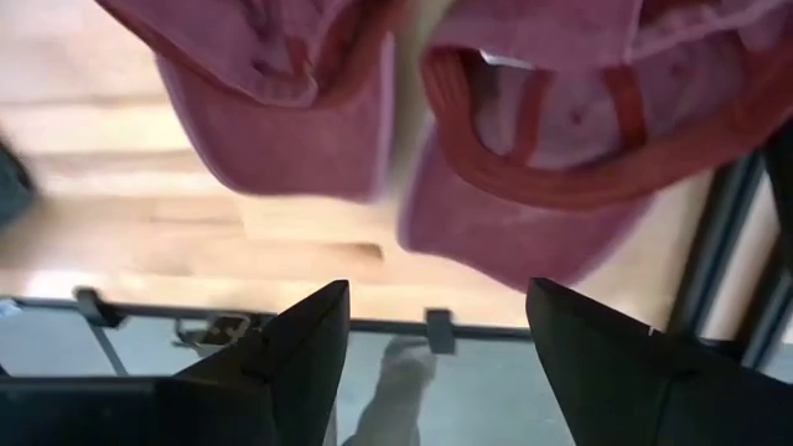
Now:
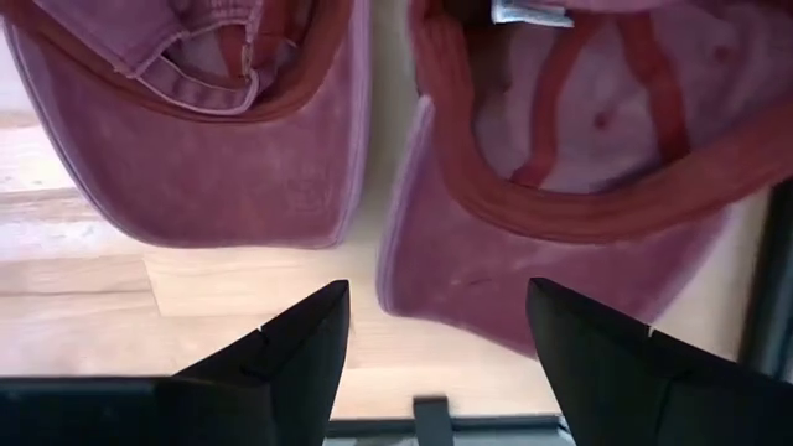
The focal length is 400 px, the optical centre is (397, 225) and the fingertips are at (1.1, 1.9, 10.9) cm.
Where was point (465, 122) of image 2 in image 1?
[465, 123]
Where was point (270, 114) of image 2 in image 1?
[323, 105]
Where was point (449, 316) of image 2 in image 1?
[453, 255]
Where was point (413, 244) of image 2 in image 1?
[425, 204]
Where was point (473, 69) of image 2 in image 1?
[471, 87]
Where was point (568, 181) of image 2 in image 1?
[546, 161]
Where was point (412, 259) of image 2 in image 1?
[425, 214]
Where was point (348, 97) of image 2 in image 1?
[379, 105]
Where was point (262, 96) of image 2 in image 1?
[317, 95]
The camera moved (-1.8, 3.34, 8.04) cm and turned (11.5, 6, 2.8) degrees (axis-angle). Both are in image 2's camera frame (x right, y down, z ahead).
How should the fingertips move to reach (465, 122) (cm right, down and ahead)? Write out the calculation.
In image 1: (465, 123)
Lens distortion: small
With the camera's turn undone = (465, 123) rotated by (-11.5, -6, -2.8) degrees = (418, 204)
Shift in y = 204 - 122 = 82 px
Pixels from centre = 204 - 225 = -21 px
Depth = (focal length · move down - pixels from centre · move ahead) / shift = (400 · 3.34 - (-21) · 8.04) / 82 = (1336 - (-168.84)) / 82 = 1504.84 / 82 = 18.4 cm
Right of the camera = (x - centre x) · depth / focal length = (465 - 397) · 18.4 / 400 = 3.1 cm
Down from the camera = (y - centre y) · depth / focal length = (122 - 225) · 18.4 / 400 = -4.7 cm
Offset = (right, down, depth) - fingertips = (3.1, -4.7, 18.4) - (1.1, 1.9, 10.9) = (2.0, -6.6, 7.5) cm
Between the fingers? no
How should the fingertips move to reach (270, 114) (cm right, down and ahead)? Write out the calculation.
In image 1: (323, 105)
Lens distortion: small
With the camera's turn undone = (323, 105) rotated by (-11.5, -6, -2.8) degrees = (278, 191)
Shift in y = 191 - 114 = 77 px
Pixels from centre = 191 - 225 = -34 px
Depth = (focal length · move down - pixels from centre · move ahead) / shift = (400 · 3.34 - (-34) · 8.04) / 77 = (1336 - (-273.36)) / 77 = 1609.36 / 77 = 20.9 cm
Right of the camera = (x - centre x) · depth / focal length = (270 - 397) · 20.9 / 400 = -6.6 cm
Down from the camera = (y - centre y) · depth / focal length = (114 - 225) · 20.9 / 400 = -5.8 cm
Offset = (right, down, depth) - fingertips = (-6.6, -5.8, 20.9) - (1.1, 1.9, 10.9) = (-7.7, -7.7, 10.0) cm
Between the fingers? no
